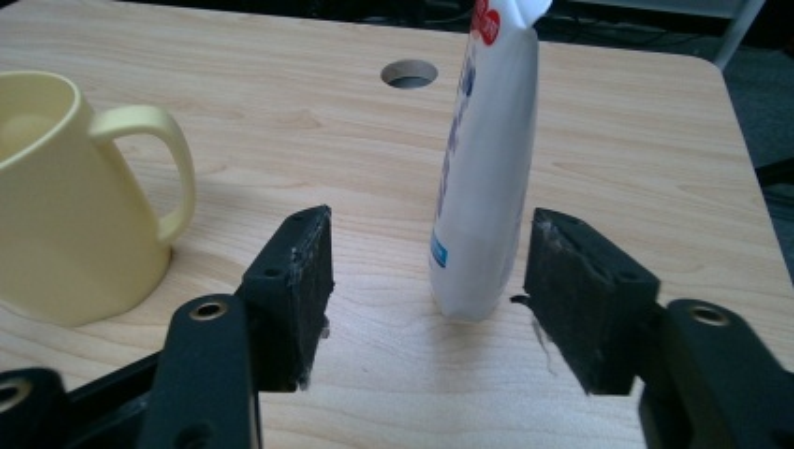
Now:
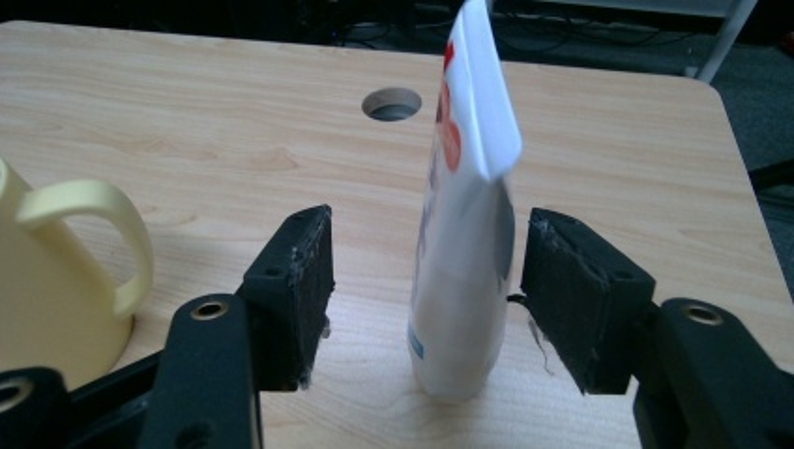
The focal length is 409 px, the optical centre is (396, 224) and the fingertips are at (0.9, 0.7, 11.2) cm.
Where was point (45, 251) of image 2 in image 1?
[106, 168]
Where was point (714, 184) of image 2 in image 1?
[712, 147]
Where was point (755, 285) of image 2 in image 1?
[746, 232]
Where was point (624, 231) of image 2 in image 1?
[625, 185]
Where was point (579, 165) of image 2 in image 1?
[586, 129]
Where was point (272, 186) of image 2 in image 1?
[297, 142]
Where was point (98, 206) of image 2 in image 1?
[155, 126]
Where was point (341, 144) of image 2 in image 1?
[362, 108]
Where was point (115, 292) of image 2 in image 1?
[159, 221]
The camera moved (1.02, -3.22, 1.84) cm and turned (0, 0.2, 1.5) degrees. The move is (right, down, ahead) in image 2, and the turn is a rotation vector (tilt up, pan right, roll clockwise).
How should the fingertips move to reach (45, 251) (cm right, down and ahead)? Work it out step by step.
In image 1: (106, 168)
Lens distortion: small
Corrected for the turn = (106, 168) rotated by (0, -0.2, -1.5) degrees = (102, 176)
Parallax in y = 176 - 251 = -75 px
Pixels from centre = 176 - 224 = -48 px
Depth = (focal length * move down - pixels from centre * move ahead) / parallax = (409 * (-3.22) - (-48) * 1.84) / (-75) = (-1316.98 - (-88.32)) / (-75) = -1228.66 / (-75) = 16.4 cm
Right of the camera = (x - centre x) * depth / focal length = (45 - 396) * 16.4 / 409 = -14.1 cm
Down from the camera = (y - centre y) * depth / focal length = (251 - 224) * 16.4 / 409 = 1.1 cm
Offset = (right, down, depth) - fingertips = (-14.1, 1.1, 16.4) - (0.9, 0.7, 11.2) = (-15.0, 0.4, 5.2) cm
Between the fingers? no
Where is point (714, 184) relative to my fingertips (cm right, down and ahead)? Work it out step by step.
In image 1: (712, 147)
Lens distortion: small
Corrected for the turn = (712, 147) rotated by (0, -0.2, -1.5) degrees = (708, 139)
Parallax in y = 139 - 184 = -45 px
Pixels from centre = 139 - 224 = -85 px
Depth = (focal length * move down - pixels from centre * move ahead) / parallax = (409 * (-3.22) - (-85) * 1.84) / (-45) = (-1316.98 - (-156.4)) / (-45) = -1160.58 / (-45) = 25.8 cm
Right of the camera ~ 20.3 cm
Down from the camera ~ -2.6 cm
Offset = (right, down, depth) - fingertips = (20.3, -2.6, 25.8) - (0.9, 0.7, 11.2) = (19.4, -3.3, 14.6) cm
Between the fingers? no
